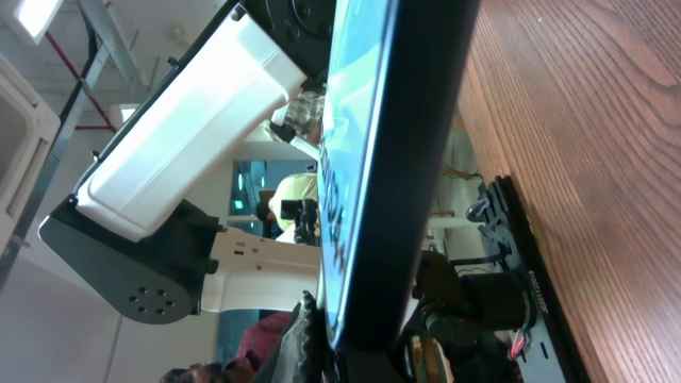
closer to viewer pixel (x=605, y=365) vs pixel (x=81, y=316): pixel (x=605, y=365)
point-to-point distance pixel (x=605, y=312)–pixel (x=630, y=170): 12.8 cm
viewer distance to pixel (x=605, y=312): 30.6 cm
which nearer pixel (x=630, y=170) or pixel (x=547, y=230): pixel (x=630, y=170)
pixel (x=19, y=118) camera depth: 207.5 cm
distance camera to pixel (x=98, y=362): 306.4 cm
